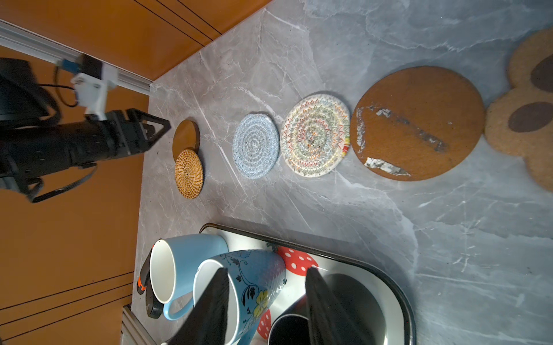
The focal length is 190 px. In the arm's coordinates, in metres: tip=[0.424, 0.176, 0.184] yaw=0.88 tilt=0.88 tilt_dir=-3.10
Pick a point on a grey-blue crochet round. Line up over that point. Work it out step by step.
Grey-blue crochet round: at (256, 143)
Going straight down, the gripper lands at: (359, 230)
Gap right in the picture ≈ -0.153 m
Gap up in the picture ≈ 0.121 m
Picture right, in the arm's axes = (cos(yaw), sin(yaw)) = (cos(0.88), sin(0.88)) = (0.637, 0.771)
Picture up, in the arm's axes = (-sin(yaw), cos(yaw)) = (-0.771, 0.637)
Move = gap right × picture right + gap up × picture up = -0.153 × (0.637, 0.771) + 0.121 × (-0.771, 0.637) = (-0.191, -0.041) m
New position = tip + move = (0.424, 0.176) + (-0.191, -0.041) = (0.233, 0.135) m
Distance to move = √((-0.191)² + (-0.041)²) = 0.195 m
Lined up before moving (within 0.02 m)? 0.195 ≥ 0.02, so no
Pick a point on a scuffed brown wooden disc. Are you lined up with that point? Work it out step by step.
Scuffed brown wooden disc: at (417, 126)
Going straight down, the gripper lands at: (359, 230)
Gap right in the picture ≈ 0.064 m
Gap up in the picture ≈ 0.100 m
Picture right, in the arm's axes = (cos(yaw), sin(yaw)) = (cos(0.88), sin(0.88)) = (0.637, 0.771)
Picture up, in the arm's axes = (-sin(yaw), cos(yaw)) = (-0.771, 0.637)
Move = gap right × picture right + gap up × picture up = 0.064 × (0.637, 0.771) + 0.100 × (-0.771, 0.637) = (-0.036, 0.113) m
New position = tip + move = (0.424, 0.176) + (-0.036, 0.113) = (0.388, 0.289) m
Distance to move = √((-0.036)² + 0.113²) = 0.119 m
Lined up (within 0.02 m)? 0.119 ≥ 0.02, so no
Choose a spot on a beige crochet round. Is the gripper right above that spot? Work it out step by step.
Beige crochet round: at (189, 170)
Going straight down, the gripper lands at: (359, 230)
Gap right in the picture ≈ -0.356 m
Gap up in the picture ≈ 0.093 m
Picture right, in the arm's axes = (cos(yaw), sin(yaw)) = (cos(0.88), sin(0.88)) = (0.637, 0.771)
Picture up, in the arm's axes = (-sin(yaw), cos(yaw)) = (-0.771, 0.637)
Move = gap right × picture right + gap up × picture up = -0.356 × (0.637, 0.771) + 0.093 × (-0.771, 0.637) = (-0.298, -0.215) m
New position = tip + move = (0.424, 0.176) + (-0.298, -0.215) = (0.126, -0.039) m
Distance to move = √((-0.298)² + (-0.215)²) = 0.367 m
Lined up (within 0.02 m)? 0.367 ≥ 0.02, so no
